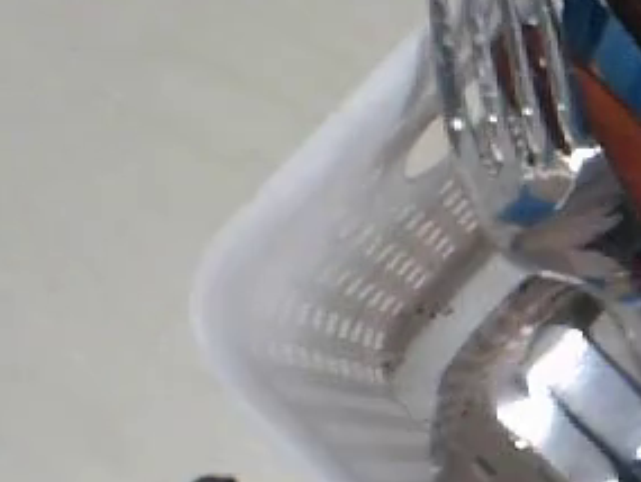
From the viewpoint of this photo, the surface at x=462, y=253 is 26.0 centimeters away.
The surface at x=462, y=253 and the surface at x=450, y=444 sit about 6.3 centimeters from each other.
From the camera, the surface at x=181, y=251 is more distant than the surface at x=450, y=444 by 7.2 centimeters.
